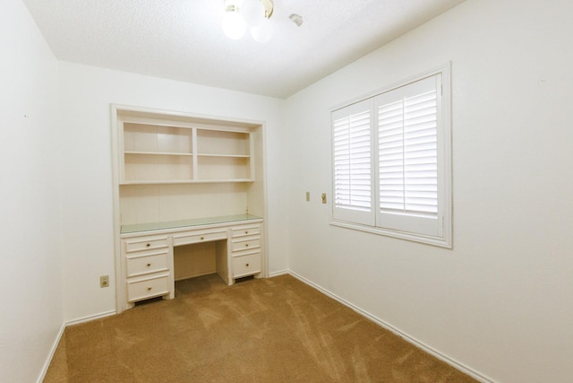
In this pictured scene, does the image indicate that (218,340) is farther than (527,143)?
Yes

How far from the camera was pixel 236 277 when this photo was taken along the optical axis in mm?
3324

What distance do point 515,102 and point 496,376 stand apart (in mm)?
1654

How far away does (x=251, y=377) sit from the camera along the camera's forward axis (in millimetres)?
1725

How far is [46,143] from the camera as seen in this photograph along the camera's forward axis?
2027 mm

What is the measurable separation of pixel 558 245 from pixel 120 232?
3.42 metres

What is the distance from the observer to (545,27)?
1.35 metres

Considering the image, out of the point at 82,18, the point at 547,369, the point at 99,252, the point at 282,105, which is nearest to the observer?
the point at 547,369

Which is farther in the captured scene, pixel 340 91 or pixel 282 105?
pixel 282 105

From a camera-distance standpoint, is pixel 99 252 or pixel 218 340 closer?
pixel 218 340

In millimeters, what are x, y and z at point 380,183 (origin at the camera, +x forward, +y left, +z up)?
(2287, -838, 72)

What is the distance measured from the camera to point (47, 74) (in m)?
2.11

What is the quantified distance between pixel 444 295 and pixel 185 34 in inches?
109

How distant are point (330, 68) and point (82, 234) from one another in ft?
9.83

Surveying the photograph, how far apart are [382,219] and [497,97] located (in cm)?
117

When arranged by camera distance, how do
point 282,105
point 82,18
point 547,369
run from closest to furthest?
point 547,369, point 82,18, point 282,105

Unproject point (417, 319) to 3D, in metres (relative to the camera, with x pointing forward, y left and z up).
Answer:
(2.03, -1.04, -1.02)

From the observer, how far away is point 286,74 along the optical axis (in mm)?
2838

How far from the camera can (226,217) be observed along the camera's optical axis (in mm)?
3600

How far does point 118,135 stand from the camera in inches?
108

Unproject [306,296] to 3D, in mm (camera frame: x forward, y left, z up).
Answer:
(2936, -232, -1204)

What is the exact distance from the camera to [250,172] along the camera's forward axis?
147 inches

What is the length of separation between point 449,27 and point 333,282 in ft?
8.21
